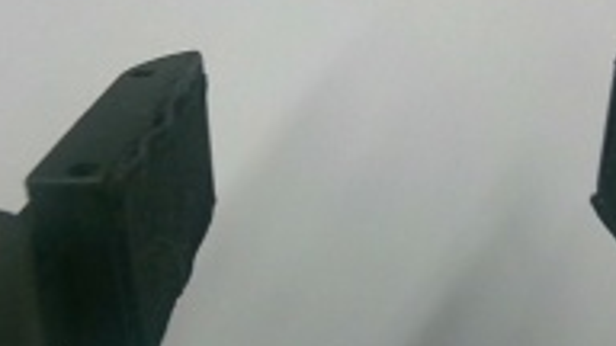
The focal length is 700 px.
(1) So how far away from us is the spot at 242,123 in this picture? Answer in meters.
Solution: ~0.175 m
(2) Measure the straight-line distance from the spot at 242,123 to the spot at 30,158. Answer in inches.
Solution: ~2.1 in
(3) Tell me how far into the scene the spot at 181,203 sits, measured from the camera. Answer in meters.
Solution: ~0.094 m
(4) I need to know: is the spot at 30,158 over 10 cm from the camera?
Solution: yes
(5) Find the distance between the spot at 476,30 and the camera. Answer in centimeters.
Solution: ~17.8 cm
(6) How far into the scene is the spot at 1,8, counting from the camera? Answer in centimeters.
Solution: ~21.3 cm
